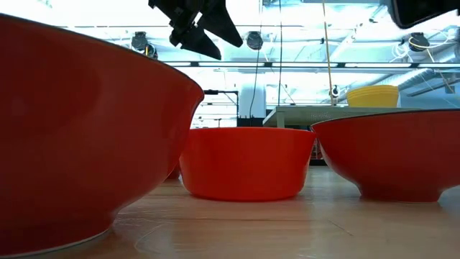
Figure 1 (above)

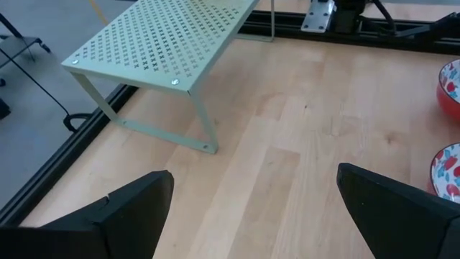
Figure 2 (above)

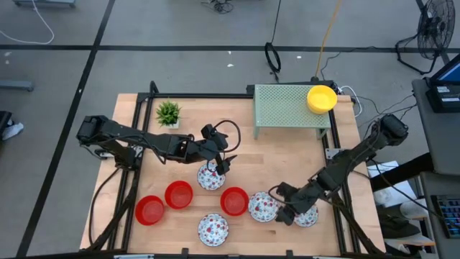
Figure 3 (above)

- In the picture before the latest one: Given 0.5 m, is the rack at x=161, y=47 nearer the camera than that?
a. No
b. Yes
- b.
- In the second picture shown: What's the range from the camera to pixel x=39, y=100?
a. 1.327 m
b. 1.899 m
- b.
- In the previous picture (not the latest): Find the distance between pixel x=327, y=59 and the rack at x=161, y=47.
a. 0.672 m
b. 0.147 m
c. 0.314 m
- c.
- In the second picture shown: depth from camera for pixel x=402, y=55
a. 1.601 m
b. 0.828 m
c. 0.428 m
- c.
